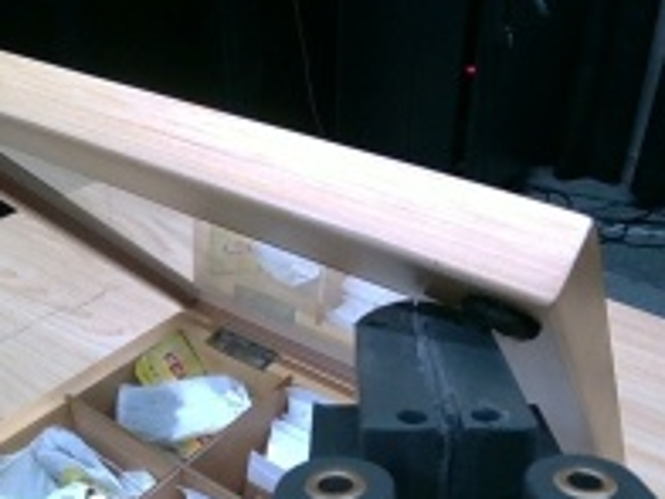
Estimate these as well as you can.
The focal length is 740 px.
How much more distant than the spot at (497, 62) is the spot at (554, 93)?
46 centimeters.
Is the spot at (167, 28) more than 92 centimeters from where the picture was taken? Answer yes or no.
Yes.
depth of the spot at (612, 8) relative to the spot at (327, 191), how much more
208 centimeters.
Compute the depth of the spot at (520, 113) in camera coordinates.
208 centimeters.
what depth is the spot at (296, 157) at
10 centimeters.
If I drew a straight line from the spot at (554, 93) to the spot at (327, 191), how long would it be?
232 centimeters.
